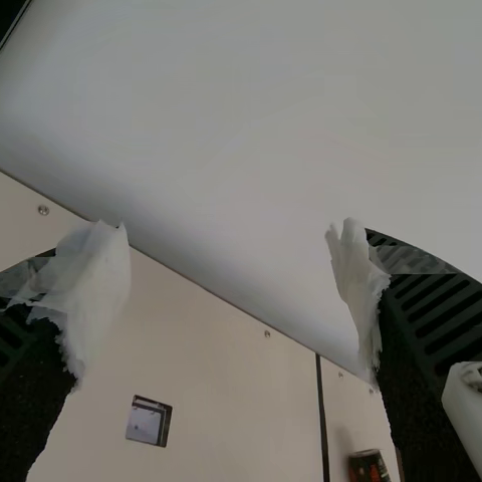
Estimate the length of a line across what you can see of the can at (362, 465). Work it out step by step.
Physical span ≈ 6.9 cm
Edges: (348, 465), (385, 465)
Apparent span = 385 − 348 = 37 px
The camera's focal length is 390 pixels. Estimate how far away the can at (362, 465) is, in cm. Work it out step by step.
Depth = focal length × physical span / apparent span = 390 × 6.9 / 37 = 72.7 cm
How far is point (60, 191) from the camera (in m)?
0.562
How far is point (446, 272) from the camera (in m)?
0.098
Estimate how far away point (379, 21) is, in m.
0.391
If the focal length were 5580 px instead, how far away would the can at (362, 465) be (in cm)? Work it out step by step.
Depth = focal length × physical span / apparent span = 5580 × 6.9 / 37 = 1040.6 cm
